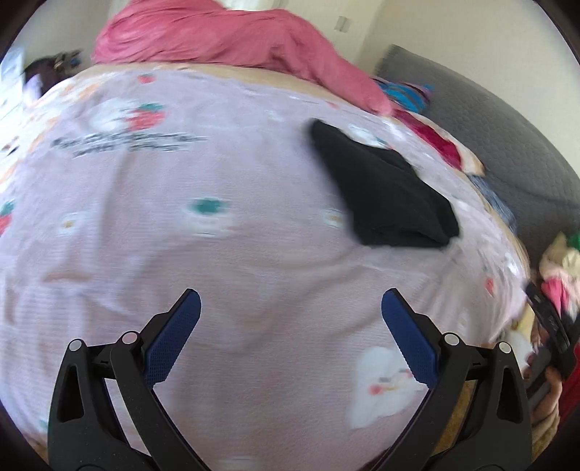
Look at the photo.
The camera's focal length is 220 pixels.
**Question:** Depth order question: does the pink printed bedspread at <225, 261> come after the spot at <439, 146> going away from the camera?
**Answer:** no

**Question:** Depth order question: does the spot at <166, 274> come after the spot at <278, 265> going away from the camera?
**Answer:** no

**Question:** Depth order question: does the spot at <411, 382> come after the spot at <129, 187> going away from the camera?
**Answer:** no

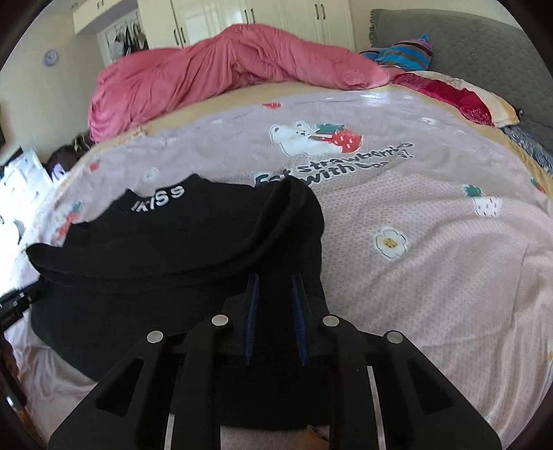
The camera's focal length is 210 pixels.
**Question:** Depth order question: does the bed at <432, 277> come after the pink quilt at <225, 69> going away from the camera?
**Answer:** no

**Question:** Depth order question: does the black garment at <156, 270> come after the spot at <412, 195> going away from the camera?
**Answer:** no

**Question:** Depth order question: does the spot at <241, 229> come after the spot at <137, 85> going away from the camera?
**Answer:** no

